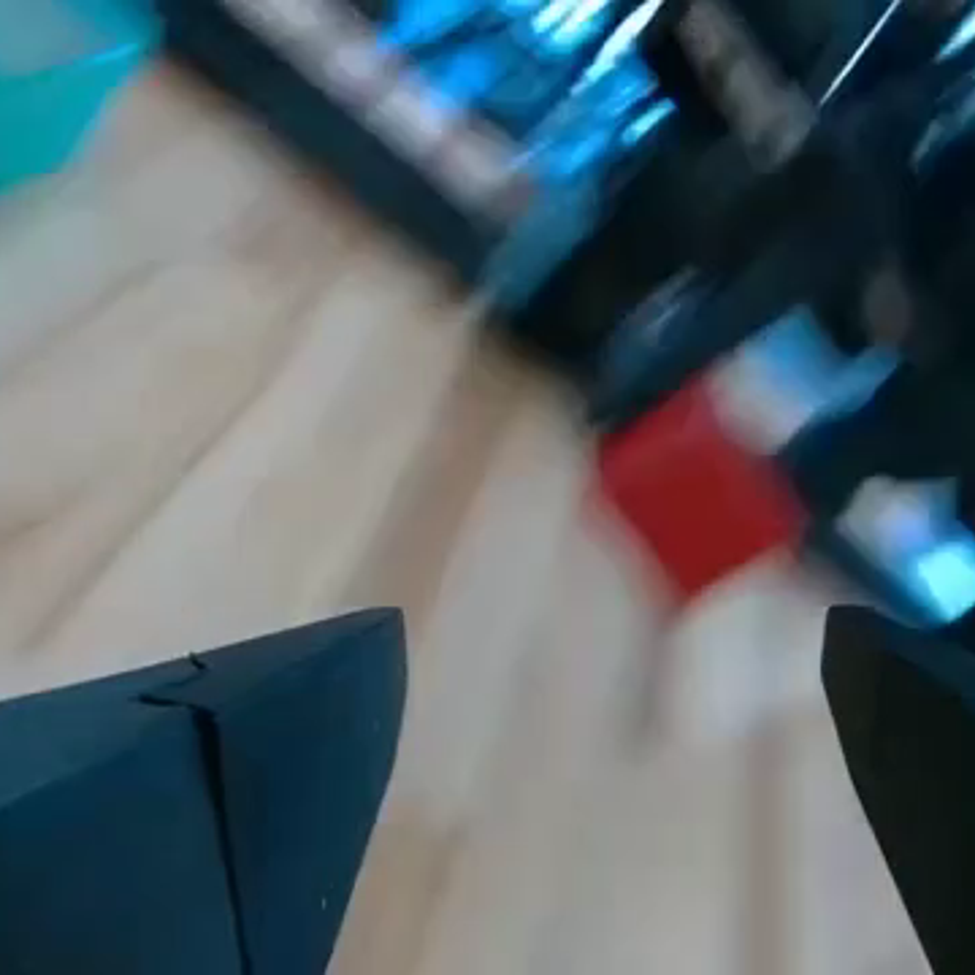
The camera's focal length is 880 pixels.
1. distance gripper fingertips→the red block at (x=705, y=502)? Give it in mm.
68
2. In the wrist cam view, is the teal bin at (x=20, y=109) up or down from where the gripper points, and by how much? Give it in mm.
up: 80
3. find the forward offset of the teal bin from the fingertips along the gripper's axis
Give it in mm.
248
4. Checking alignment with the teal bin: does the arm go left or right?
left
